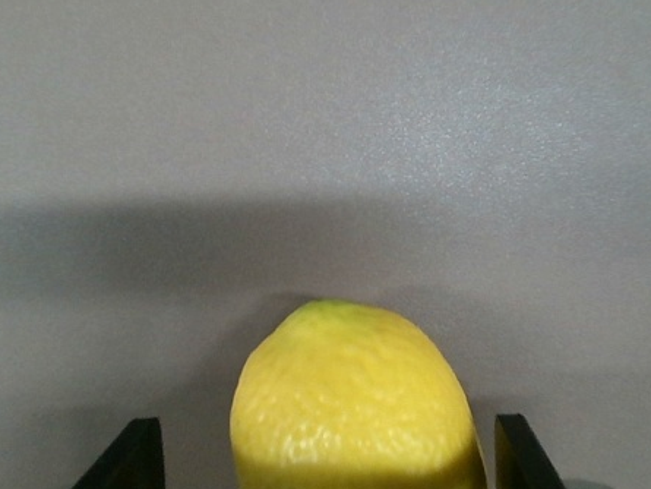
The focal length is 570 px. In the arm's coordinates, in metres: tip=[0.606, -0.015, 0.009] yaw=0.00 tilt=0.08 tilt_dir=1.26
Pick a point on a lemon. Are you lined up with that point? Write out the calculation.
Lemon: pixel (356, 444)
Going straight down, the gripper lands at: (330, 425)
Error right in the image ≈ 0.007 m
Error up in the image ≈ 0.011 m (measured parallel to the ground, though from here the point appears below the landing spot)
Image right, in the arm's axes = (cos(yaw), sin(yaw)) = (cos(0.00), sin(0.00)) = (1.000, 0.000)
Image up, in the arm's axes = (-sin(yaw), cos(yaw)) = (0.000, 1.000)
Move = error right × image right + error up × image up = 0.007 × (1.000, 0.000) + 0.011 × (0.000, 1.000) = (0.007, 0.011) m
Goal = tip + move = (0.606, -0.015) + (0.007, 0.011) = (0.613, -0.004) m
Length of the move = √(0.007² + 0.011²) = 0.013 m
Lined up (within 0.02 m)? 0.013 < 0.02, so yes
